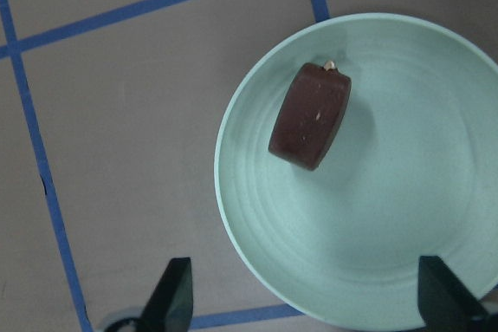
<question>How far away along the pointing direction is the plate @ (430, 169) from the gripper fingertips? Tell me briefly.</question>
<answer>The axial distance from the jaws to the plate @ (430, 169) is 4.2 inches.</answer>
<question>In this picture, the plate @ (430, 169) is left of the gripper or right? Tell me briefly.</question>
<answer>To bring the tool in line with the plate @ (430, 169), nudge it right.</answer>
